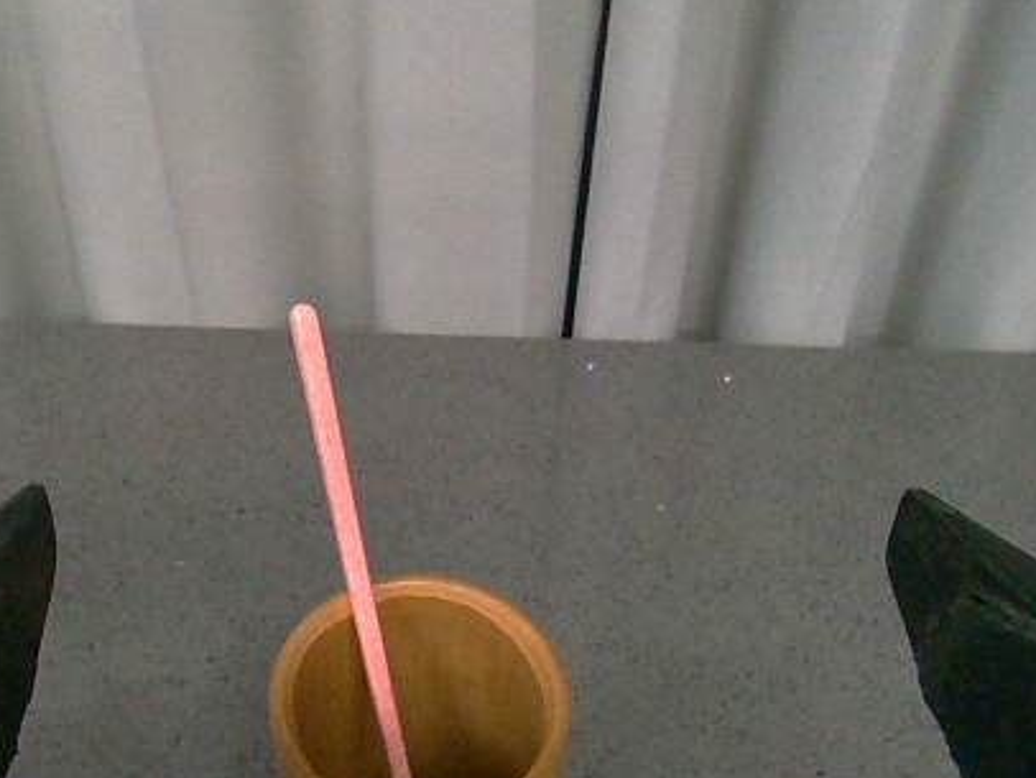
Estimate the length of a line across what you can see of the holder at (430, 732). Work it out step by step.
Real size ≈ 7.6 cm
Edges: (274, 732), (567, 732)
Size in pixels = 567 - 274 = 293 px
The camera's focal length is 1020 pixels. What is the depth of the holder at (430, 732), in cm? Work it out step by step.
Depth = focal length * real size / size in pixels = 1020 * 7.6 / 293 = 26.5 cm
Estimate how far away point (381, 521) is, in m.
0.51
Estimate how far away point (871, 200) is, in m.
0.60
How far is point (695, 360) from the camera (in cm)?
62.9
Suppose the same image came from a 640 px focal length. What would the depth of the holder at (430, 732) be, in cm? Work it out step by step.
Depth = focal length * real size / size in pixels = 640 * 7.6 / 293 = 16.6 cm
